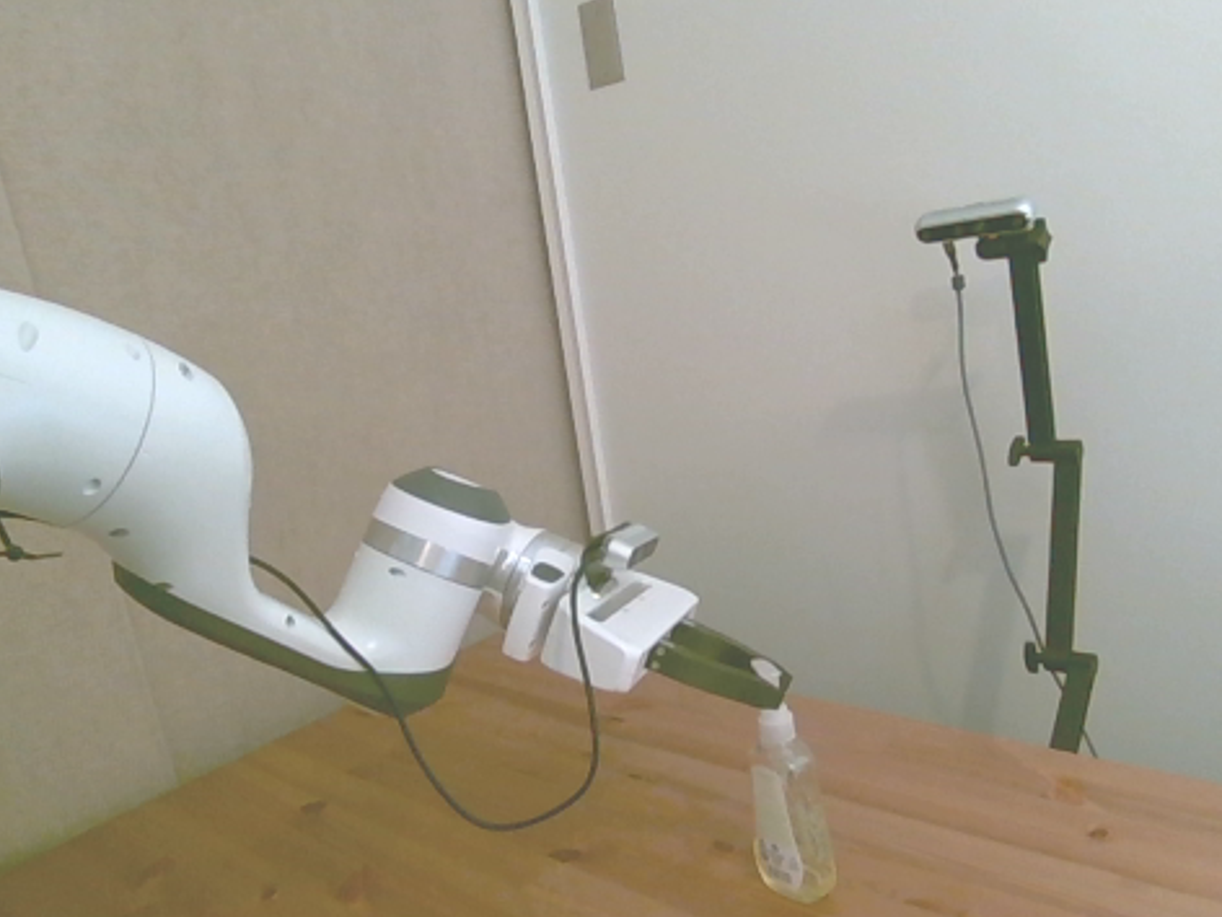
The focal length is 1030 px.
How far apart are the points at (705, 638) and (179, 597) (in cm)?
39.0
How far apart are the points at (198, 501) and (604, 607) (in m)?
0.320
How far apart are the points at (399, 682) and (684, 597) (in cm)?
26.4
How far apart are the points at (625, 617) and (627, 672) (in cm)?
6.4
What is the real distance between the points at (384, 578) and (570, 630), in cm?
13.4
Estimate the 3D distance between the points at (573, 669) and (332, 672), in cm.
16.3
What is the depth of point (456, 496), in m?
0.726
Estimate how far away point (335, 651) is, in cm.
68.4
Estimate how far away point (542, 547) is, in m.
0.804
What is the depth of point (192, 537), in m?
0.572
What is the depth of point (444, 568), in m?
0.718
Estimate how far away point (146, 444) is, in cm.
52.8
